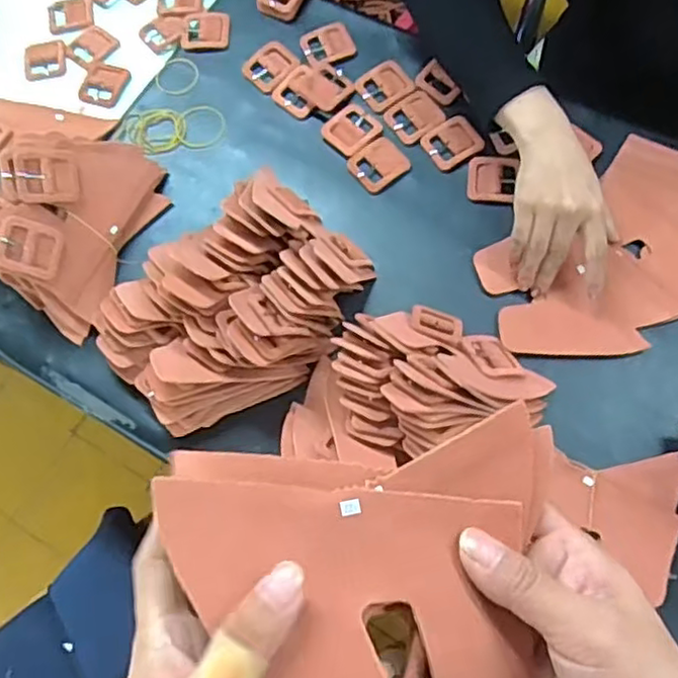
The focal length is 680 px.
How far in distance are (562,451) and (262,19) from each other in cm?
53.7

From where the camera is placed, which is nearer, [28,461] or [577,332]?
[577,332]

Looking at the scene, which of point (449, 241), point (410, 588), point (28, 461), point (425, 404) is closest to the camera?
point (410, 588)

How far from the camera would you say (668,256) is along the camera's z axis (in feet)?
2.00

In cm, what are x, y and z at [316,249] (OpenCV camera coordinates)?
(-1.9, -7.6, 57.3)

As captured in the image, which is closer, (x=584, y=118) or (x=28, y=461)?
(x=584, y=118)

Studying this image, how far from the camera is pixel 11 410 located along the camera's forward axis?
1414mm

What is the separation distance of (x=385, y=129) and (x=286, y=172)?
0.352 ft

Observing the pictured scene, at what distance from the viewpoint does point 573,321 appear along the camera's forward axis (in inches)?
23.53

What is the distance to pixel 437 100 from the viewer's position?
684 millimetres

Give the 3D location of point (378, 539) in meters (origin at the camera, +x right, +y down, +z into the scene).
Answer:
(0.016, 0.078, 0.264)

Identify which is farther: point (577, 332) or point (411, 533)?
point (577, 332)

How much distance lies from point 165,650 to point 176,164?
0.53 metres

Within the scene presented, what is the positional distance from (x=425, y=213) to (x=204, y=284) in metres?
0.23

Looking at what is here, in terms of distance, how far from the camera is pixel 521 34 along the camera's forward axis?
1057 mm

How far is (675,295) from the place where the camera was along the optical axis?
598 millimetres

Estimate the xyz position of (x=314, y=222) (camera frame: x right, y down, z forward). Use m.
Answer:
(-0.024, -0.111, 0.647)

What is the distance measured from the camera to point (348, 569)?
0.843 feet

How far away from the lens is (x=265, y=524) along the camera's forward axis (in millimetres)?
265

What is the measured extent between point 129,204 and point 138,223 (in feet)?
0.06

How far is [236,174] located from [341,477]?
48.5cm

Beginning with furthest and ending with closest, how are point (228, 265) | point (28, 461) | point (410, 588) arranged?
point (28, 461) → point (228, 265) → point (410, 588)

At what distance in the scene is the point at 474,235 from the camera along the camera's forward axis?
0.64m
